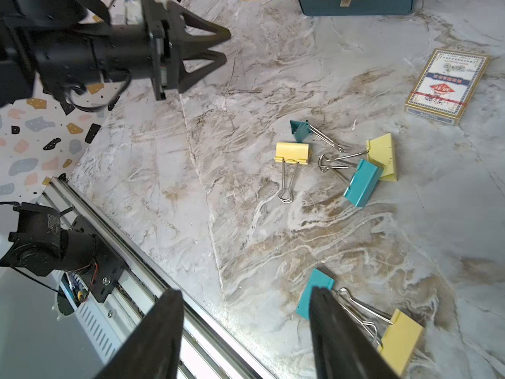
left or right to line up w/ the yellow binder clip at (292, 153)?
=> Right
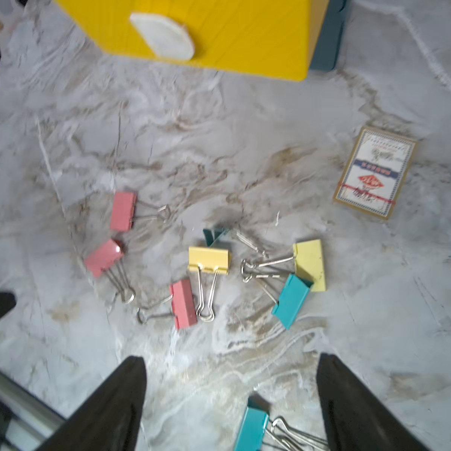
left or right to line up w/ the yellow binder clip at (206, 259)?
=> Left
